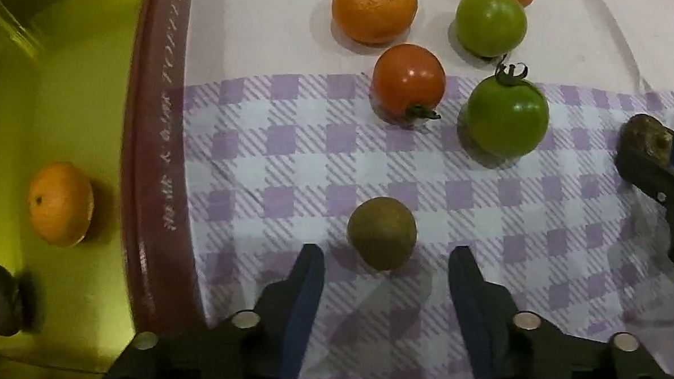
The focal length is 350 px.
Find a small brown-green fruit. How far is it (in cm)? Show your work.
Location: (382, 225)
Edge pixels: (357, 206), (409, 258)
Apparent size = √((409 - 357)² + (258 - 206)²) = 74 px
True size ≈ 2.7 cm
Distance from the camera = focal length × true size / apparent size = 350 × 2.7 / 74 = 12.8 cm
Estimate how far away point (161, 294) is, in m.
0.088
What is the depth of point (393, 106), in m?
0.140
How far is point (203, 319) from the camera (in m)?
0.116
